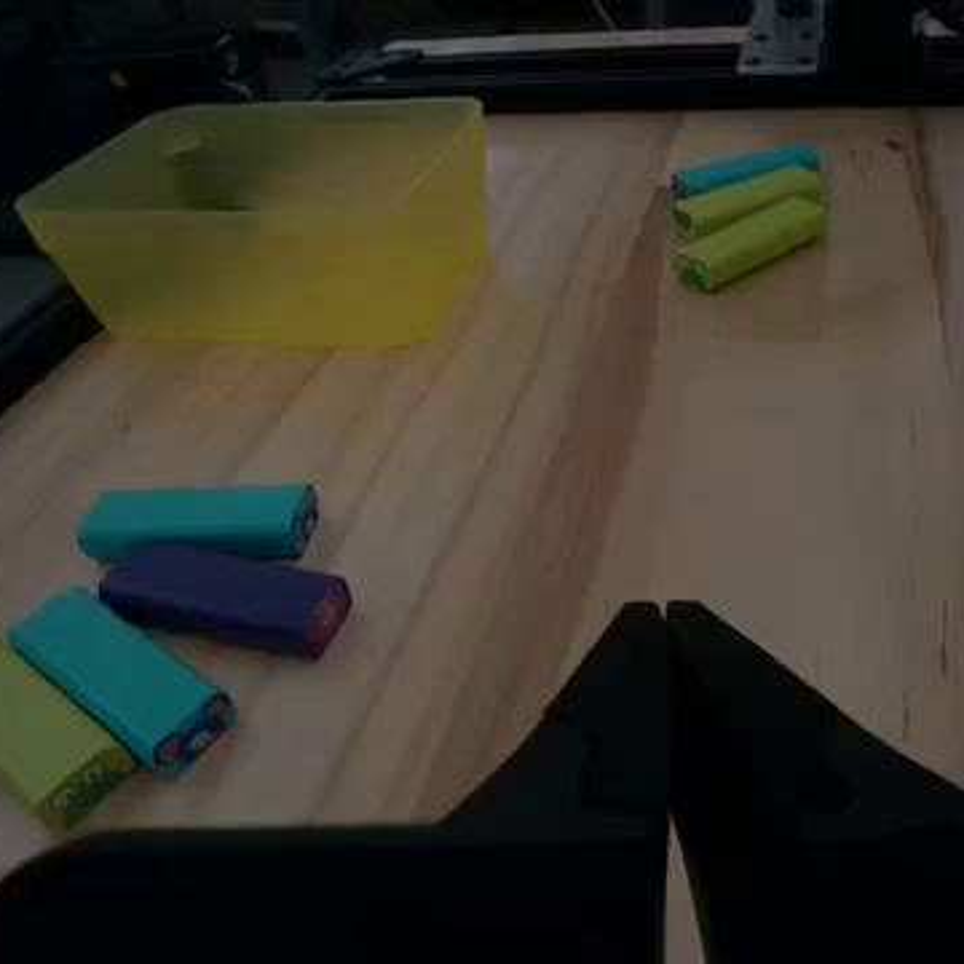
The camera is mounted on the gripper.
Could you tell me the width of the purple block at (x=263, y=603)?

1.0 inches

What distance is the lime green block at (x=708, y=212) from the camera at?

16.3 inches

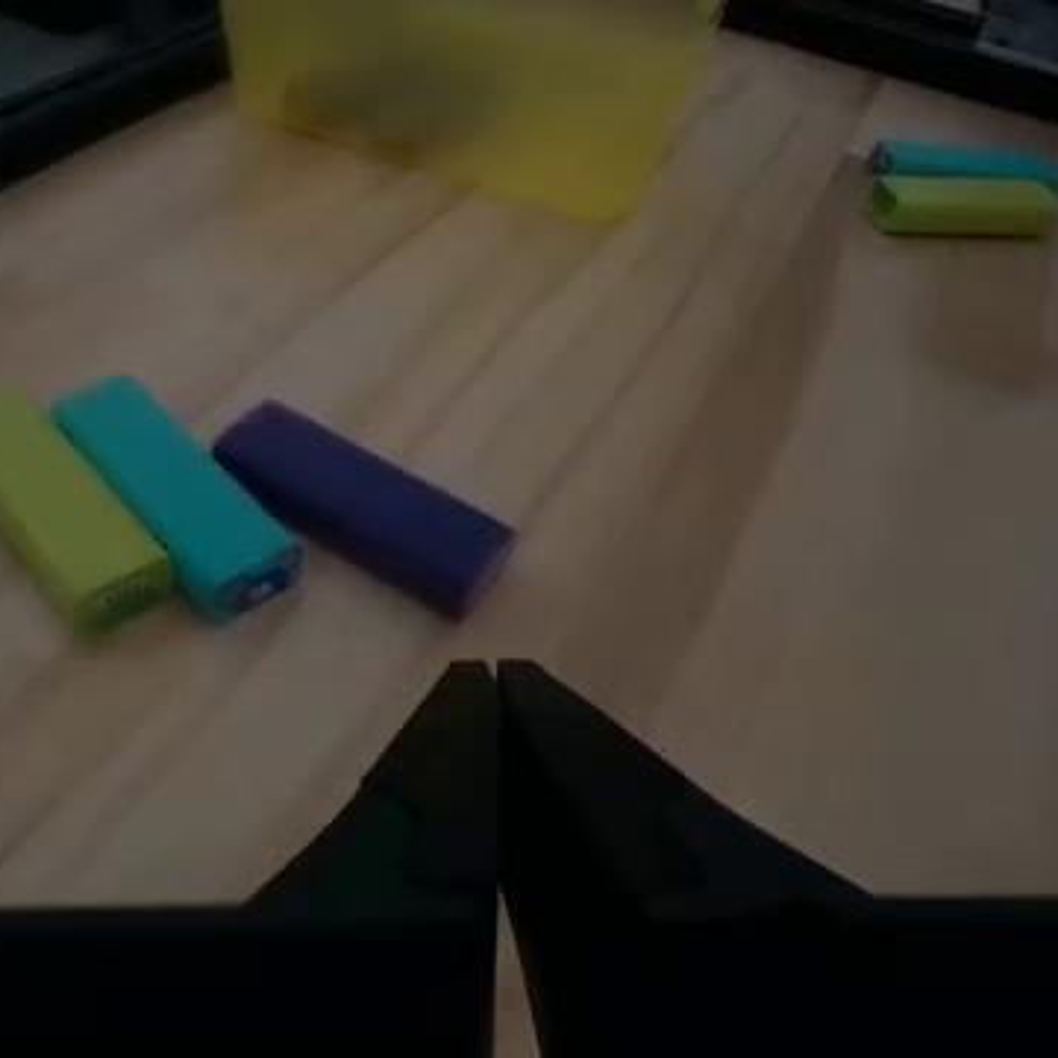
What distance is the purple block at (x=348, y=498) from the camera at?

9.0 inches

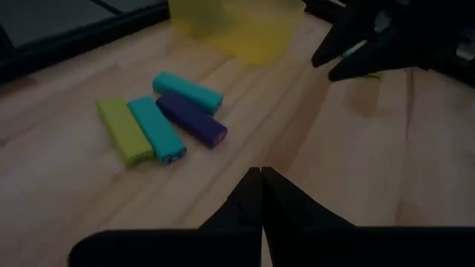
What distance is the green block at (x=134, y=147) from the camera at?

8.0 inches

